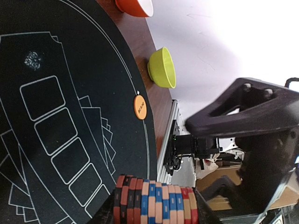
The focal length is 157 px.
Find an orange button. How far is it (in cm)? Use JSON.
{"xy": [140, 106], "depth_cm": 31.0}
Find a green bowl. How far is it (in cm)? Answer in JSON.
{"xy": [163, 67], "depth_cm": 34.9}
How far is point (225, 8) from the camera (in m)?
0.394
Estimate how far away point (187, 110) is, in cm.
66.1
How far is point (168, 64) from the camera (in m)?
0.442
